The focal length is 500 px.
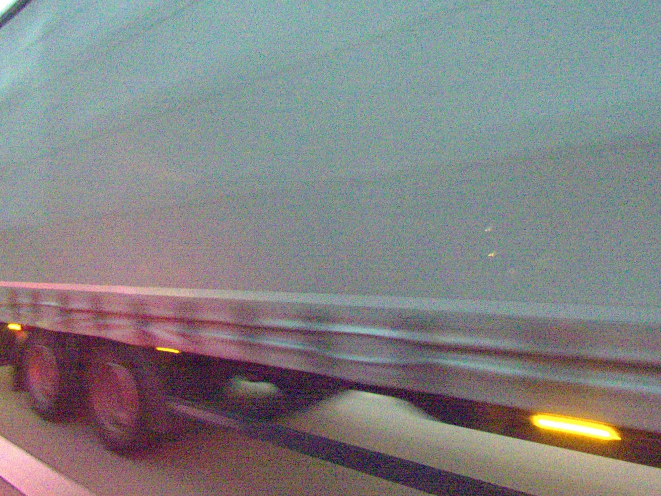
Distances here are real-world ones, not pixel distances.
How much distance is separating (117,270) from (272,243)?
4.82 ft

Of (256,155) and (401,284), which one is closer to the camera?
(401,284)

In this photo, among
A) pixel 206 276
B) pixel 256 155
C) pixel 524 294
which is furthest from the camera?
pixel 206 276

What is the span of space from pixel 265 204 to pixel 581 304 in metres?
1.55

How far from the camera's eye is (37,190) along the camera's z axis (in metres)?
4.31

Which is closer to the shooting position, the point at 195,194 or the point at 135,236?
the point at 195,194

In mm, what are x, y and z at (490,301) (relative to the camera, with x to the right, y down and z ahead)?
(570, 189, 1857)

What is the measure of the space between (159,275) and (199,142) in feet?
2.77

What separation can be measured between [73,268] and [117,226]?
0.76 metres

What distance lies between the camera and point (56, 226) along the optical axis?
4.12 metres

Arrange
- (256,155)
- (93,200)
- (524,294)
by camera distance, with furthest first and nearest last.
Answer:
(93,200)
(256,155)
(524,294)

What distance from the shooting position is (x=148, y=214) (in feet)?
10.6

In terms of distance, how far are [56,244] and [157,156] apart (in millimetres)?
1569

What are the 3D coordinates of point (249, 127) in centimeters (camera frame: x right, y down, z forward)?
(-44, -64, 272)

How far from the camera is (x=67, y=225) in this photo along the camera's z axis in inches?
157

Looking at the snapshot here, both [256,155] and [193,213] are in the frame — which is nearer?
[256,155]

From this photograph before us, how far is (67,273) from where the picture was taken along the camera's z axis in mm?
3970

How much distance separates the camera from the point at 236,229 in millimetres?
2795

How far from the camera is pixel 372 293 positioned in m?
2.12

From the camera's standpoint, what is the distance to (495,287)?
6.02 feet

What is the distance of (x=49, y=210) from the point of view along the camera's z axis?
4.19m

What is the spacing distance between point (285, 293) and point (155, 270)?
3.81 feet

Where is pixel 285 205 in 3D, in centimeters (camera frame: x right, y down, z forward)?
(-24, -21, 258)
